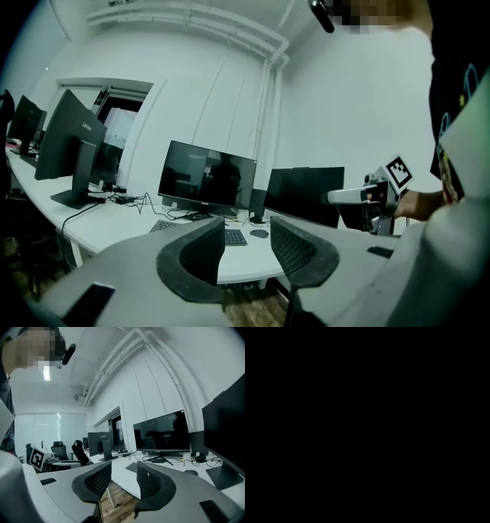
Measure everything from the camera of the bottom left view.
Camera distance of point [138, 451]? Around 103 centimetres
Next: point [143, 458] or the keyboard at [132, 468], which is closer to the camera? The keyboard at [132, 468]
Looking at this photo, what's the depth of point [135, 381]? Around 117 centimetres
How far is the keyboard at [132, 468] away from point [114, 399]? Around 164 centimetres
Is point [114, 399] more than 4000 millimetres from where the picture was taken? No
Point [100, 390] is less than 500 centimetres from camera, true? Yes
